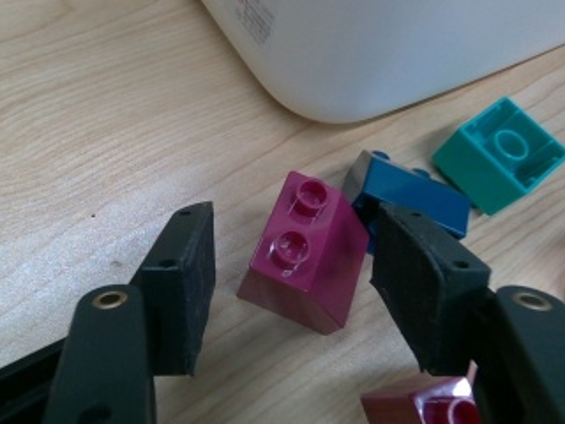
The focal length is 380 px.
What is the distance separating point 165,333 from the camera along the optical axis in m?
0.070

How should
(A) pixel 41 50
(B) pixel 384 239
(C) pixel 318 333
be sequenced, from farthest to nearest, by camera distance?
(A) pixel 41 50, (C) pixel 318 333, (B) pixel 384 239

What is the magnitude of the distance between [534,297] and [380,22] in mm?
76

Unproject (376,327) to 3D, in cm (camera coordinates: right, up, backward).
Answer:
(3.0, -3.7, -12.4)

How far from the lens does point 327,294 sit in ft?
0.327

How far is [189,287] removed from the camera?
7.2 centimetres

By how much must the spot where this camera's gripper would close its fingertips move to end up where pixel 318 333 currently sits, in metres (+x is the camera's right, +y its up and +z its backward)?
(0.008, -0.030, -0.005)

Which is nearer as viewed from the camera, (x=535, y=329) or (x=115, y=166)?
(x=535, y=329)

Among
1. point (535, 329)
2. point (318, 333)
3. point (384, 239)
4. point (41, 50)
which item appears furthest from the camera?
point (41, 50)

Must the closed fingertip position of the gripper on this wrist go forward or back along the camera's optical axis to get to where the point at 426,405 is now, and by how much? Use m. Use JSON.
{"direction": "back", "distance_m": 0.030}

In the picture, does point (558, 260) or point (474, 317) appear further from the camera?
point (558, 260)

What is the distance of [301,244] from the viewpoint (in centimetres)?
9.7

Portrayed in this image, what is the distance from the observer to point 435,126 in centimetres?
17.0

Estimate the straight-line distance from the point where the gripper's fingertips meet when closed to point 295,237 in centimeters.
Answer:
1.7

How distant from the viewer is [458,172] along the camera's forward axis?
14.8 centimetres

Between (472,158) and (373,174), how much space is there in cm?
6.3

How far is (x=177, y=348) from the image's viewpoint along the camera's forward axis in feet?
0.231

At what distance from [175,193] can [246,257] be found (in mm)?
32

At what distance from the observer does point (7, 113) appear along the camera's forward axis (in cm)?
12.5

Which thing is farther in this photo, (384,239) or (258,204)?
(258,204)

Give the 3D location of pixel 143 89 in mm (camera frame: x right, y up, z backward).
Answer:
(-53, 47, -143)

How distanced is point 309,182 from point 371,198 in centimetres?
1.6

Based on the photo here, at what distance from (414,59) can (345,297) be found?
78 mm

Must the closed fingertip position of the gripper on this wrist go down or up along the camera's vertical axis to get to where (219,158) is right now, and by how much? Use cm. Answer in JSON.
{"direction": "up", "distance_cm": 2.6}

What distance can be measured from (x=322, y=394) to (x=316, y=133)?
0.308 ft

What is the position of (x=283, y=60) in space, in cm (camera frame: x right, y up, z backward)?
(0.0, 4.9, -12.3)

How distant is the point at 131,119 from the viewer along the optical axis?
0.446ft
